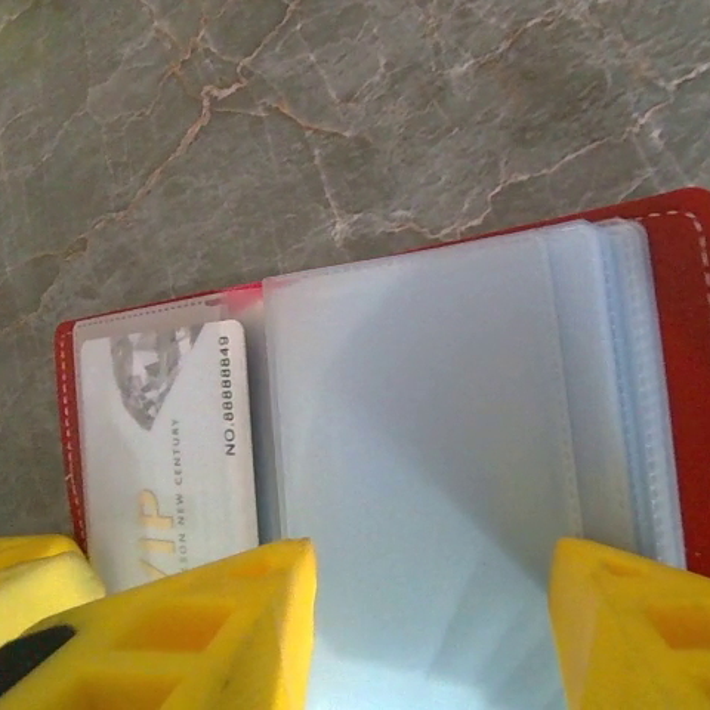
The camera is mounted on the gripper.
Which way does the wallet at pixel (x=555, y=358) slide in the picture if it's pulled toward the pale credit card at pixel (x=164, y=392), left or right?
left
Were the wrist camera rolled upside down about its lens axis, would the pale credit card at pixel (x=164, y=392) show up to the left or right of the wallet at pixel (x=555, y=358)?
right
